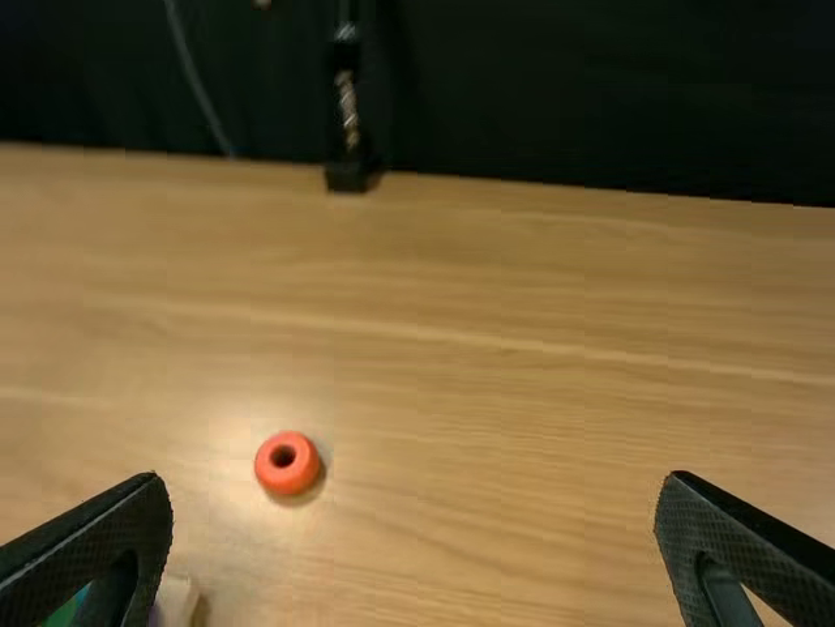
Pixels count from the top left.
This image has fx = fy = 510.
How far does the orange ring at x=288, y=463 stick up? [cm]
2.1
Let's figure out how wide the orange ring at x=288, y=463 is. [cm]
4.1
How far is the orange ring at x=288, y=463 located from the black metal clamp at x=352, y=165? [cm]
33.6
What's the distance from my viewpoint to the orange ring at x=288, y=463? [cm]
36.1
